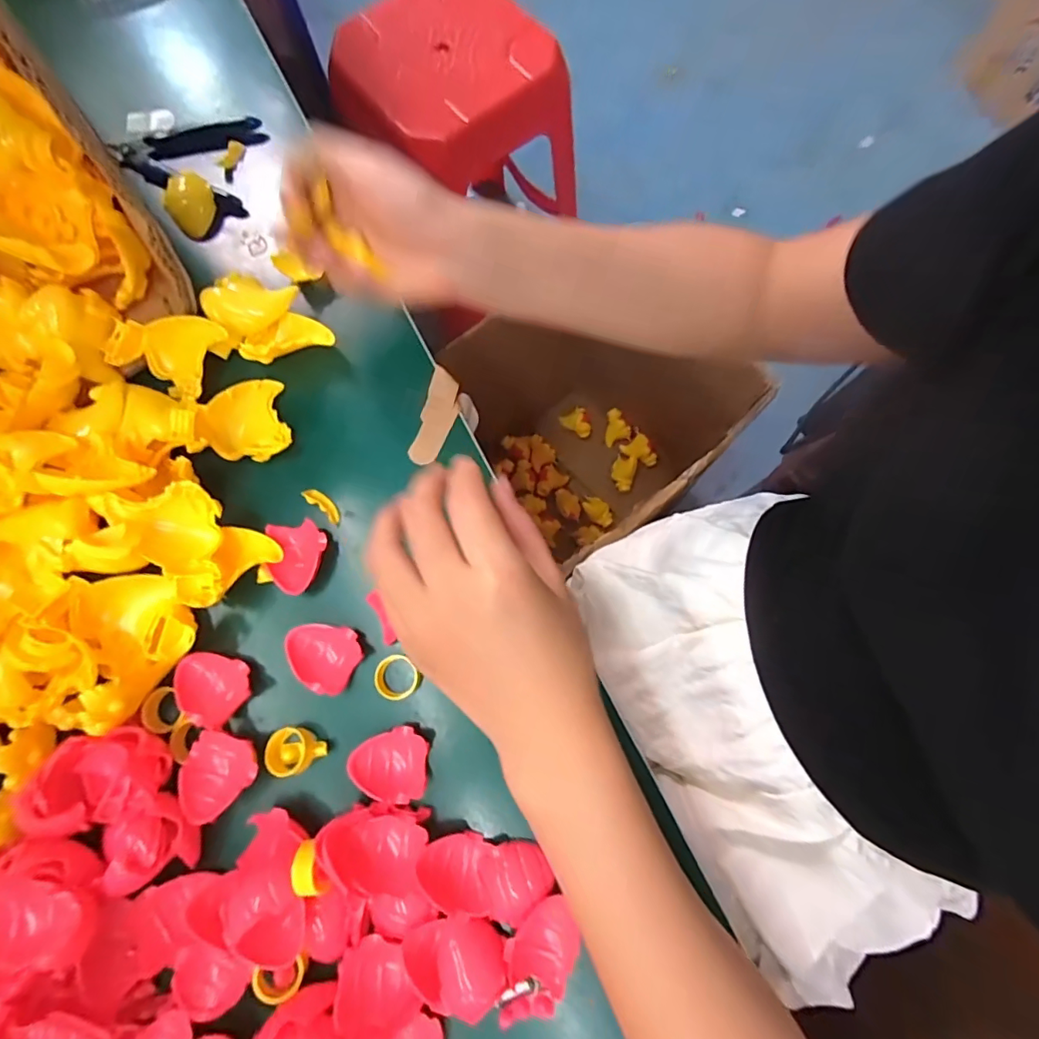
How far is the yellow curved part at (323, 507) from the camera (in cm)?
32.9
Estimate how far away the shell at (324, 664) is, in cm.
30.1
